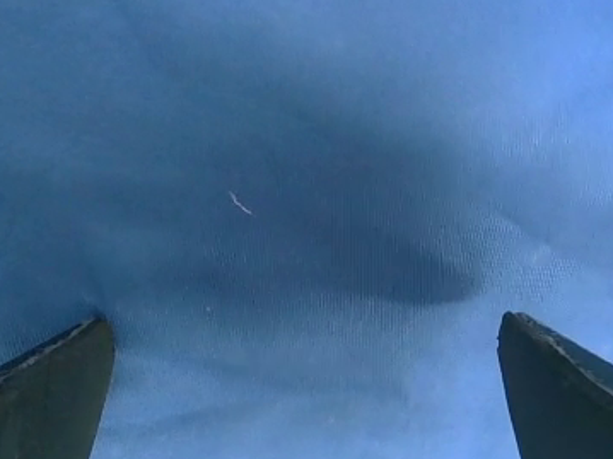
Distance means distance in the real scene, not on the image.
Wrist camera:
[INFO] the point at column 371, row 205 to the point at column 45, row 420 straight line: 7.6 cm
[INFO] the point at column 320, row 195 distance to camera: 14.2 cm
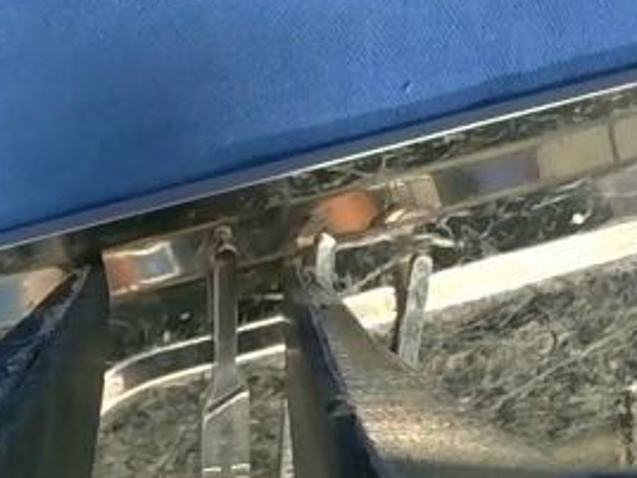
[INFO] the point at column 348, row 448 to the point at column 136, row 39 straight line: 7.0 cm
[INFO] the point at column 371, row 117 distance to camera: 14.2 cm
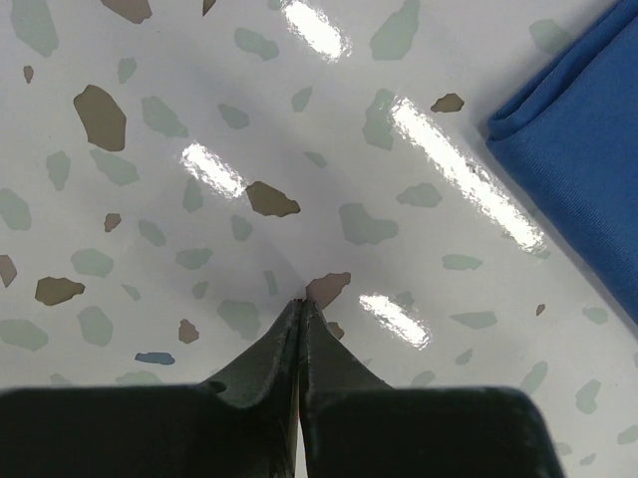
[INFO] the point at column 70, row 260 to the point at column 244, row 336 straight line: 7.2 cm
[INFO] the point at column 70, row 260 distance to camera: 14.6 cm
